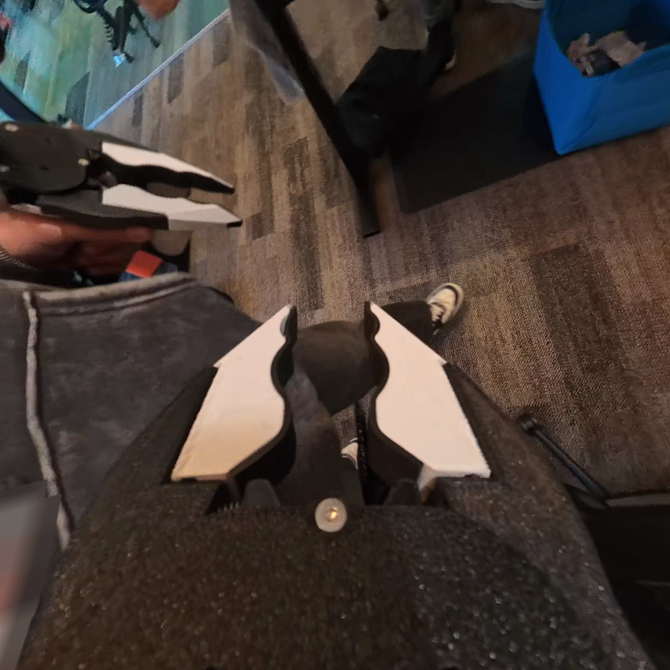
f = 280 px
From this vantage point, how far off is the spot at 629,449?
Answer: 810 mm
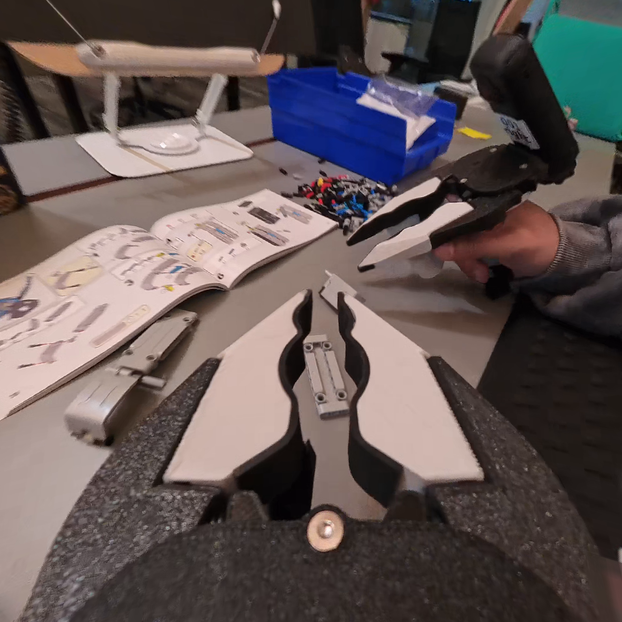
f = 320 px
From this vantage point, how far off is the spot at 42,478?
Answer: 186 mm
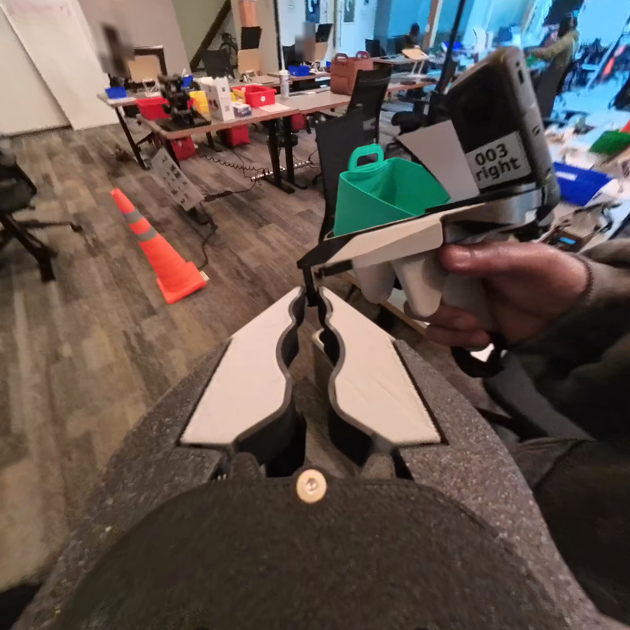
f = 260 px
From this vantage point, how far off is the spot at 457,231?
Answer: 151 mm
